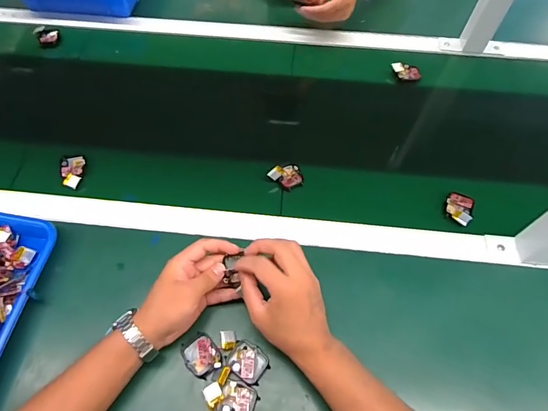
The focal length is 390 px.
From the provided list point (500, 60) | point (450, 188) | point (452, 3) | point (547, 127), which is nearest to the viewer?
point (450, 188)

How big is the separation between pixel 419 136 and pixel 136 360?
0.80m

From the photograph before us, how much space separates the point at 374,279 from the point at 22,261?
0.46 m

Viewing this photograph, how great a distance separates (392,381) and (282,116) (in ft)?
2.91

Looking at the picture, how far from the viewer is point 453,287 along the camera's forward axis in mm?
501

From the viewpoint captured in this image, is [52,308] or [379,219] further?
[379,219]

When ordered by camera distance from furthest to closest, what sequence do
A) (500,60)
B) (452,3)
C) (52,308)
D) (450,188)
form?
(452,3) > (500,60) > (450,188) > (52,308)

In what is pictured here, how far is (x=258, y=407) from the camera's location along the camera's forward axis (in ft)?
1.44

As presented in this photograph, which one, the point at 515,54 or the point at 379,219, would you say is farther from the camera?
the point at 515,54

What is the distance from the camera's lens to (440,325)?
48.8cm

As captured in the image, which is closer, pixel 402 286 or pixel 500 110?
pixel 402 286

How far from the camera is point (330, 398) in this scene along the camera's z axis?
15.53 inches

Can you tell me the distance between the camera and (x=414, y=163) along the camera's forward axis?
3.163 feet

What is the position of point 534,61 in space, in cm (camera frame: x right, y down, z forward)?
(47.8, -26.5, 74.0)

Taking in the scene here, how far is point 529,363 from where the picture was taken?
1.508ft

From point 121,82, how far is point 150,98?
6.3 cm

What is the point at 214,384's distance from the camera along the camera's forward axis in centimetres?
43.5

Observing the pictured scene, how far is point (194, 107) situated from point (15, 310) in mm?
515

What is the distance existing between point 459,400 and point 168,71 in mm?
733

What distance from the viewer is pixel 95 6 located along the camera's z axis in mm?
749

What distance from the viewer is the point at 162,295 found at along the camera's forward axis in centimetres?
42.4

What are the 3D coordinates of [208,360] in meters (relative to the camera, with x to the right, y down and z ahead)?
(-0.075, 0.176, 0.441)

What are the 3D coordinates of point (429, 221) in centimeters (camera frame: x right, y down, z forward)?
(22.8, 2.3, 58.8)
